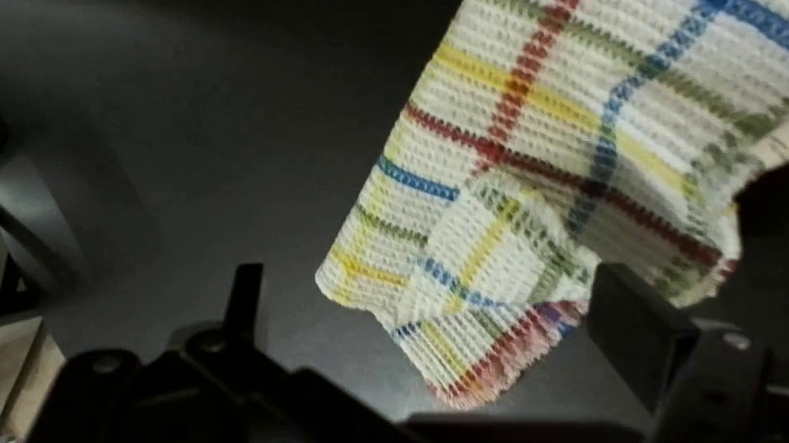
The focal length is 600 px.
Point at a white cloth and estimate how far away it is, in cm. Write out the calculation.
Position in the image: (554, 121)
Edges: (432, 56), (737, 221)
Apparent span = √((737 - 432)² + (221 - 56)²) = 347 px
Actual span ≈ 12.8 cm
Depth = focal length · actual span / apparent span = 600 · 12.8 / 347 = 22.1 cm
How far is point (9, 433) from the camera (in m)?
2.970
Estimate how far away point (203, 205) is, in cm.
42.3
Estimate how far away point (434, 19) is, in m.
0.281
